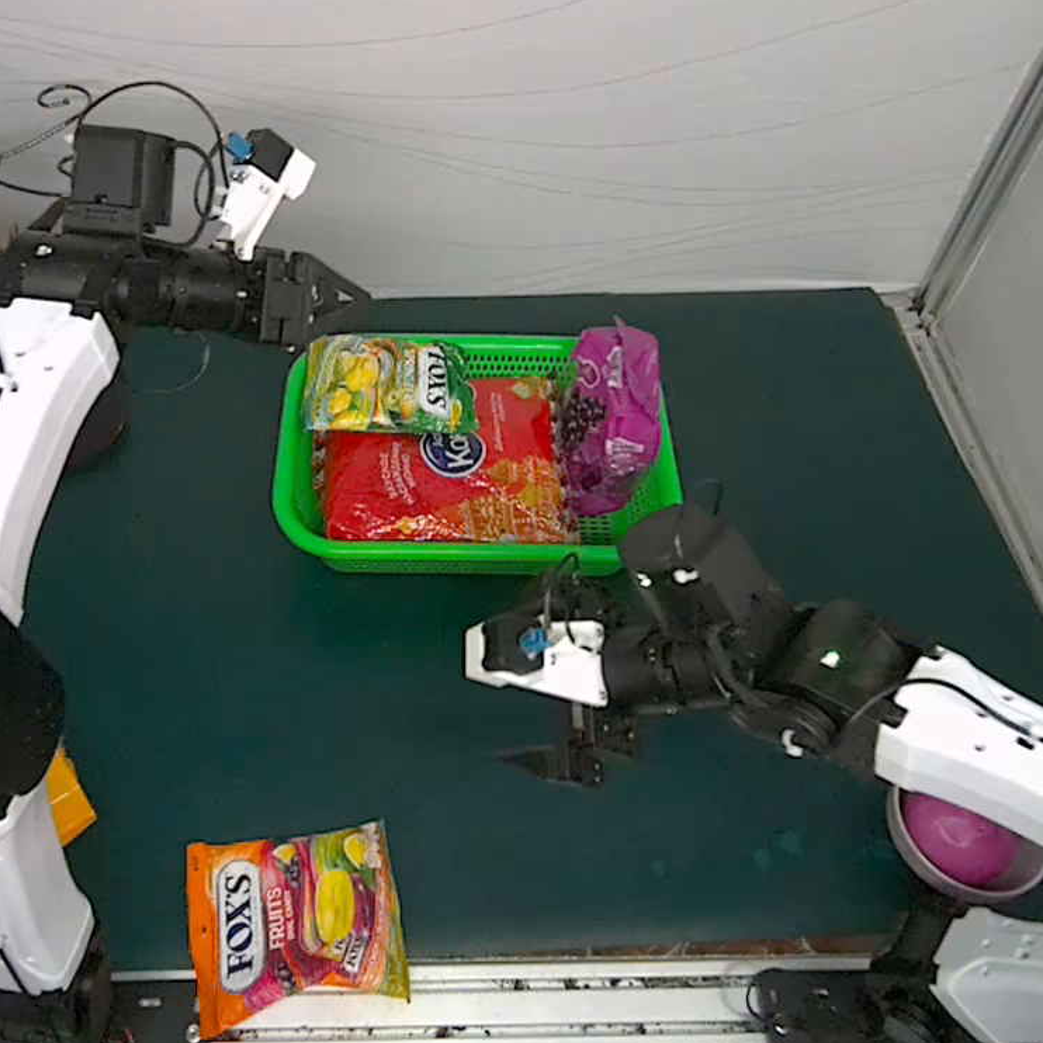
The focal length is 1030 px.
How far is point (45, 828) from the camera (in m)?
0.595
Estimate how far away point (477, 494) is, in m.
0.964
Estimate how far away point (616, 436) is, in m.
0.956
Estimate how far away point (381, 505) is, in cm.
94.7
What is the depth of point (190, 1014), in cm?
75.7
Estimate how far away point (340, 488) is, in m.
0.957
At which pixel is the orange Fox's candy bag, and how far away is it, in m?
(274, 920), 0.782 m
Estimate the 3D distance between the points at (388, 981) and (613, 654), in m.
0.311
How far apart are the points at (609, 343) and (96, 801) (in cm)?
60.9
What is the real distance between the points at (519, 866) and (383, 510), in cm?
31.7
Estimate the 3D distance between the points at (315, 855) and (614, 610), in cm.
32.2
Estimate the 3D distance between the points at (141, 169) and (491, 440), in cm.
45.7
